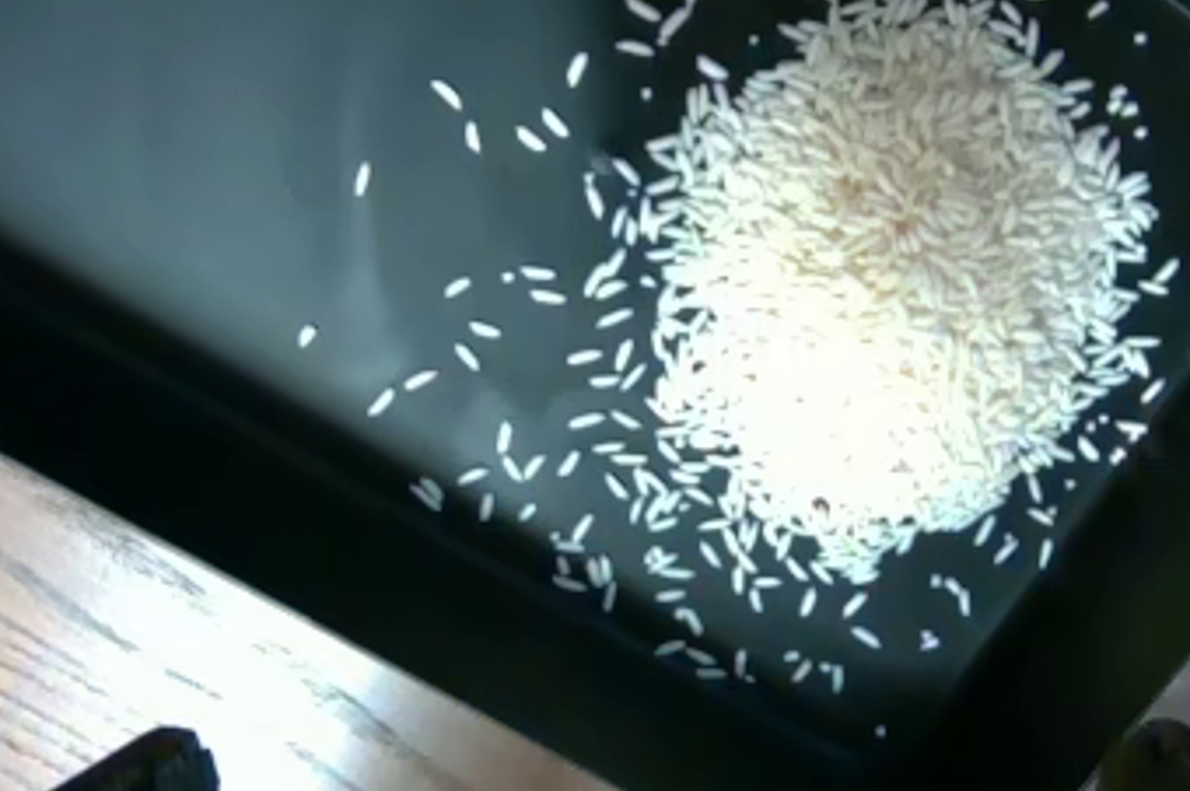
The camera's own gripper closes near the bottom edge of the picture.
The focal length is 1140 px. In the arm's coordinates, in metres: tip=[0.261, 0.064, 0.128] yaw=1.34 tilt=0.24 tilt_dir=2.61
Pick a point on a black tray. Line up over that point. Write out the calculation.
Black tray: pixel (29, 208)
Spot straight below the gripper: (602, 402)
Error right in the image: about -0.107 m
Error up in the image: about 0.037 m
Image right, in the arm's axes = (cos(yaw), sin(yaw)) = (cos(1.34), sin(1.34)) = (0.229, 0.973)
Image up, in the arm's axes = (-sin(yaw), cos(yaw)) = (-0.973, 0.229)
Move = error right * image right + error up * image up = -0.107 * (0.229, 0.973) + 0.037 * (-0.973, 0.229) = (-0.061, -0.096) m
Target = tip + move = (0.261, 0.064) + (-0.061, -0.096) = (0.200, -0.032) m
Length of the move = sqrt((-0.061)^2 + (-0.096)^2) = 0.114 m
Lined up to begin with (within 0.02 m)? 0.114 >= 0.02, so no
